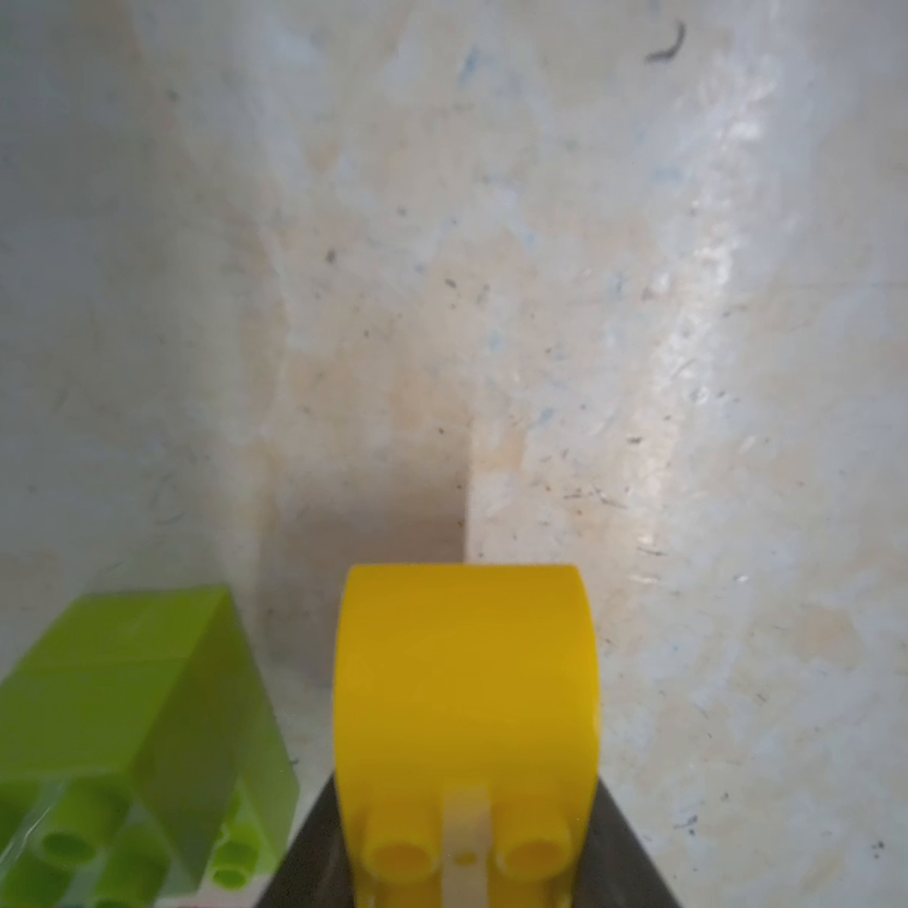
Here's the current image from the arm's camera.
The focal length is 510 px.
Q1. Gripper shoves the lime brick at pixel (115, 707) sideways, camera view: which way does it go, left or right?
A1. Left.

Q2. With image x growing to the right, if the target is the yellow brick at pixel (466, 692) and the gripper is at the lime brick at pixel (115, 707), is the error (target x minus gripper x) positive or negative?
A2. Positive.

